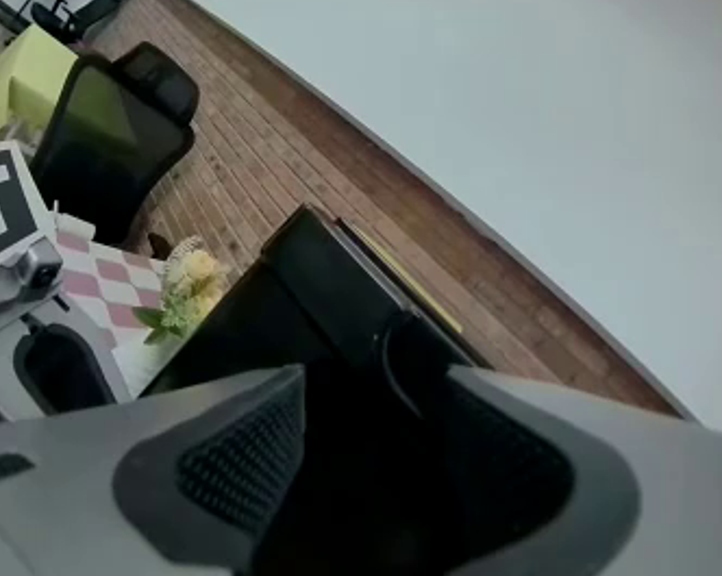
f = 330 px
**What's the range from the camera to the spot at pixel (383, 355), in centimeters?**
12.0 cm.

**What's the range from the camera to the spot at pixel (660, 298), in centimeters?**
58.2 cm.

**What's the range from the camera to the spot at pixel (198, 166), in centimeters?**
125.2 cm.

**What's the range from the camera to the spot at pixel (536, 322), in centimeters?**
78.8 cm.

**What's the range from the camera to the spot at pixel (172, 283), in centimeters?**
41.1 cm.

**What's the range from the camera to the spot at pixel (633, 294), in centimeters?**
60.5 cm.

